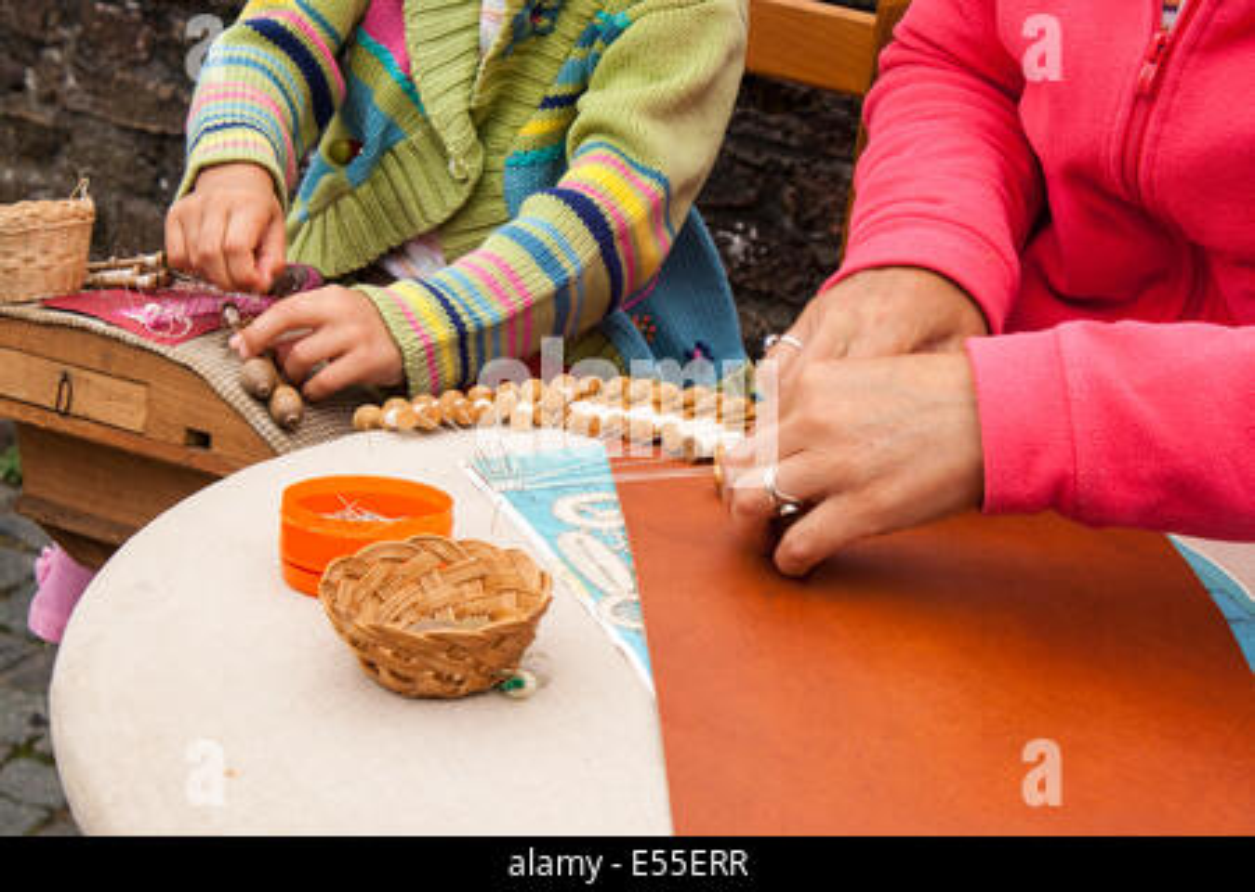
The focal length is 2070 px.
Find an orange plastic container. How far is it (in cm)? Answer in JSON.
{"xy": [350, 536], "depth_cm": 104.0}
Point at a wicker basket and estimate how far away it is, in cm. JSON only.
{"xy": [436, 611], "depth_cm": 100.2}
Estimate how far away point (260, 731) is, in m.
0.925
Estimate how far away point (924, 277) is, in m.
1.243
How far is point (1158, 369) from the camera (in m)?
1.029
